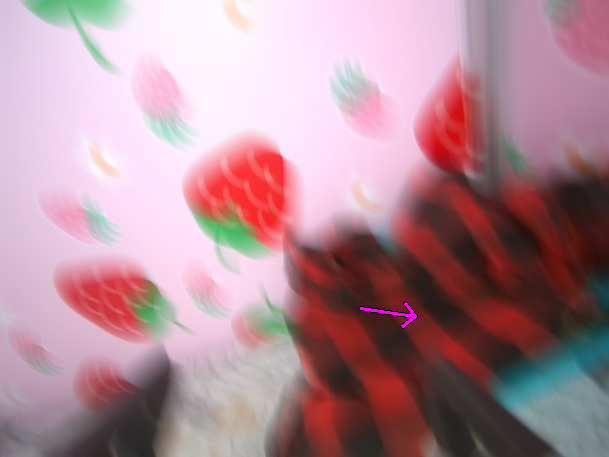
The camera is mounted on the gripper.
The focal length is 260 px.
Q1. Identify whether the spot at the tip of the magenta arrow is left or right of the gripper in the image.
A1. right

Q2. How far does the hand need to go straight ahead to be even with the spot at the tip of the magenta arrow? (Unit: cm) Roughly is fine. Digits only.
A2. 17

